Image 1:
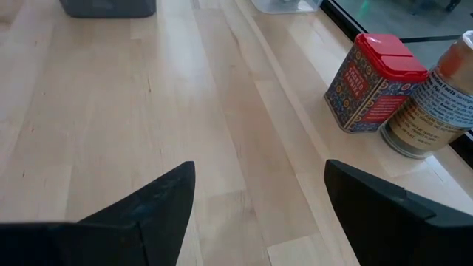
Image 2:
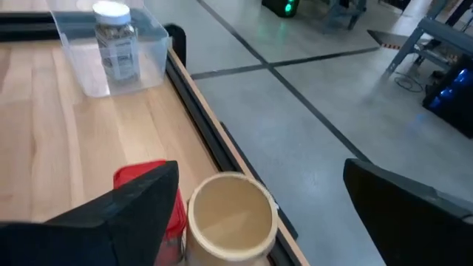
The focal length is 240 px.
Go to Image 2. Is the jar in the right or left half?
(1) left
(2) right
1
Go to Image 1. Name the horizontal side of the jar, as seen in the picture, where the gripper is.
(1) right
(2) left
2
